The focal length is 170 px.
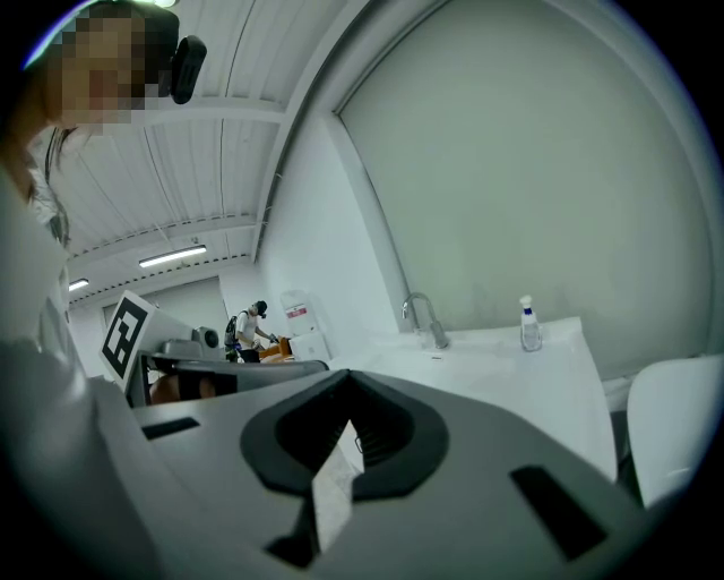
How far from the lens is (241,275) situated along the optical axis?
3.348m

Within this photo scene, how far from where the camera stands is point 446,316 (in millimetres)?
796

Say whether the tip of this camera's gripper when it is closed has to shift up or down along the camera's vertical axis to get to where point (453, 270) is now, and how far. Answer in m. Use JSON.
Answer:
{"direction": "up", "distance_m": 0.145}

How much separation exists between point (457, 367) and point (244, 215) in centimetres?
307.6

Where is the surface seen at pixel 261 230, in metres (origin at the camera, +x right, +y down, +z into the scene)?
(-1.678, -1.058, 2.713)

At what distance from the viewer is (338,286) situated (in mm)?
1215

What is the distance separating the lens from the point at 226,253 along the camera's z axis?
307.3 centimetres

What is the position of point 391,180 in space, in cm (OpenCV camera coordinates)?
(19.4, -60.3, 83.7)

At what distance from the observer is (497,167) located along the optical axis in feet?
1.492

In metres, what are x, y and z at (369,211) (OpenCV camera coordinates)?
(0.071, -0.446, 0.912)

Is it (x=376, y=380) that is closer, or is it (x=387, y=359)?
(x=376, y=380)

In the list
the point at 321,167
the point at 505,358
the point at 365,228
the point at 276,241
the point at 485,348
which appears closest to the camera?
the point at 505,358

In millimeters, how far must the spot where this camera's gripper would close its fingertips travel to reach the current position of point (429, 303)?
596

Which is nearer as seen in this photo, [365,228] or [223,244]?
[365,228]

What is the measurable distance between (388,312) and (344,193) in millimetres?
736

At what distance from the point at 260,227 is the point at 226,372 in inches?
118.63

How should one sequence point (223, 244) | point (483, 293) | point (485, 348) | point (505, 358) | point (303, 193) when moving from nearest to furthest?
point (505, 358) → point (485, 348) → point (483, 293) → point (303, 193) → point (223, 244)

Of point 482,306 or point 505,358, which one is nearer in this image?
point 505,358

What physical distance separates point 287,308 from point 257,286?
2489mm

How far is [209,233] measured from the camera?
7.055 ft

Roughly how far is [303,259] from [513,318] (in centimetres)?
160.0

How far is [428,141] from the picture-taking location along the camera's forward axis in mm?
618

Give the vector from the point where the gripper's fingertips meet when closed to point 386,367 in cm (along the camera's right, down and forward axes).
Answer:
(13.9, 29.1, 61.1)

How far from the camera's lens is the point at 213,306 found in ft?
10.031

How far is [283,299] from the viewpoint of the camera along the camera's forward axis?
61.34 inches

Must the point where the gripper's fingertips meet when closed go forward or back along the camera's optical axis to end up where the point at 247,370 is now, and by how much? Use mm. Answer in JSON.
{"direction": "back", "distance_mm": 25}

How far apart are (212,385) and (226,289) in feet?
13.419
